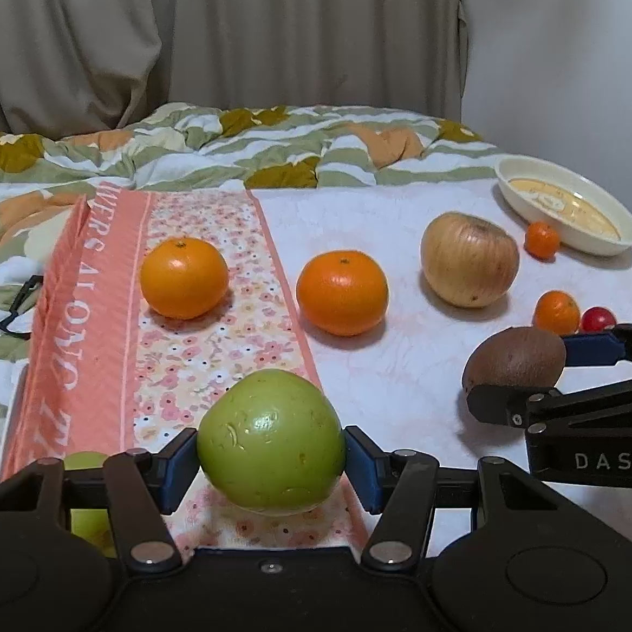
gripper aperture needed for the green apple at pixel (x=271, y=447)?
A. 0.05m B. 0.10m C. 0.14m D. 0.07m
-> A
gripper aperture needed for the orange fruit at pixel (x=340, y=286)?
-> 0.06m
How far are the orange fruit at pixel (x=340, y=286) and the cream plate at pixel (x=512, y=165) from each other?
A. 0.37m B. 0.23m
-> A
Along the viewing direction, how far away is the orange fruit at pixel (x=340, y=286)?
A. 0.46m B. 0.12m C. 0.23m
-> C
